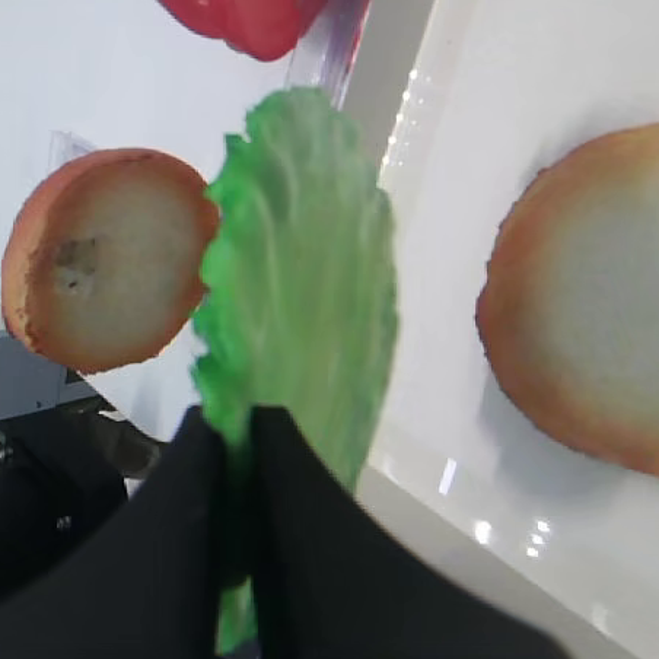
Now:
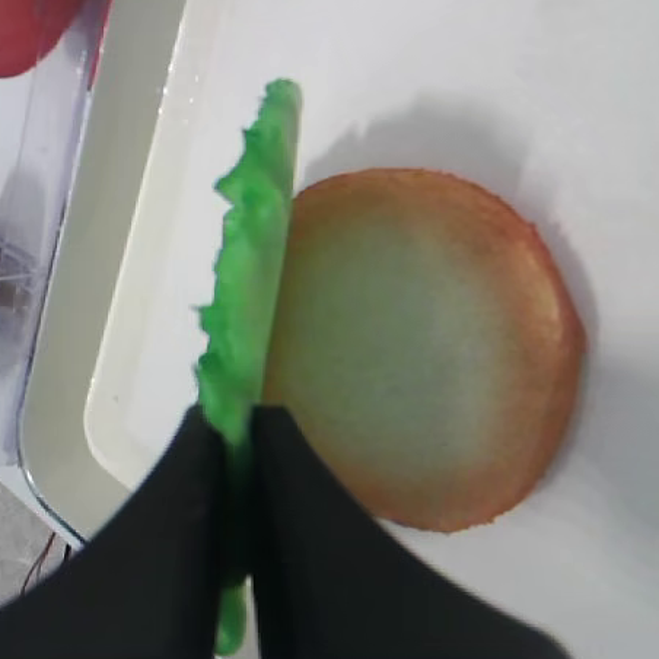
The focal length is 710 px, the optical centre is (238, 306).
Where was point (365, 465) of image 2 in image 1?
[647, 423]
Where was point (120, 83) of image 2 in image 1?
[374, 62]
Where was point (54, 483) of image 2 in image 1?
hidden
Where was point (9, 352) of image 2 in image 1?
hidden
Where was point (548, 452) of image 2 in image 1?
out of view
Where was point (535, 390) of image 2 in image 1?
out of view
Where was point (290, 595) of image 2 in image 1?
on the gripper
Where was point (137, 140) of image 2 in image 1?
[382, 117]
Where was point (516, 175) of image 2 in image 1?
out of view
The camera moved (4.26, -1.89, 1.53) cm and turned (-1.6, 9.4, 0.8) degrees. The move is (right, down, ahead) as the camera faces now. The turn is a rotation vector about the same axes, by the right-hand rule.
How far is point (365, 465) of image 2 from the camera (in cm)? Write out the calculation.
Same point in image 1: (647, 423)
Lens distortion: small
With the camera's turn undone = (647, 423) rotated by (1.6, -9.4, -0.8) degrees = (504, 390)
Disparity in x = 504 − 365 = 139 px
Pixels from centre = 504 − 238 = 266 px
Depth = (focal length × move right − pixels from centre × move ahead) ÷ disparity = (710 × 4.26 − 266 × 1.53) ÷ 139 = (3024.6 − 406.98) ÷ 139 = 2617.62 ÷ 139 = 18.8 cm
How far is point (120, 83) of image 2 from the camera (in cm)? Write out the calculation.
Same point in image 1: (374, 62)
Lens distortion: small
With the camera's turn undone = (374, 62) rotated by (1.6, -9.4, -0.8) degrees = (253, 43)
Disparity in x = 253 − 120 = 133 px
Pixels from centre = 253 − 238 = 15 px
Depth = (focal length × move right − pixels from centre × move ahead) ÷ disparity = (710 × 4.26 − 15 × 1.53) ÷ 133 = (3024.6 − 22.95) ÷ 133 = 3001.65 ÷ 133 = 22.6 cm
